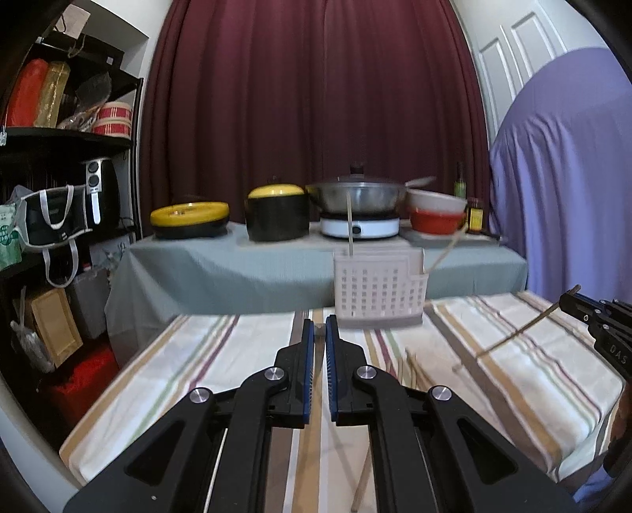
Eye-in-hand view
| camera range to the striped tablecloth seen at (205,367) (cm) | 34.6 |
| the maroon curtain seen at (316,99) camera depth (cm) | 92.7 |
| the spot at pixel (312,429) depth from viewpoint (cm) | 23.9 |
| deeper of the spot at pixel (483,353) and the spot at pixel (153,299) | spot at pixel (153,299) |
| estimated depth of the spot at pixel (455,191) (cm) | 78.0 |
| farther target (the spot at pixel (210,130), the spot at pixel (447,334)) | spot at pixel (210,130) |
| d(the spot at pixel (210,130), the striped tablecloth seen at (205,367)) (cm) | 107.4 |
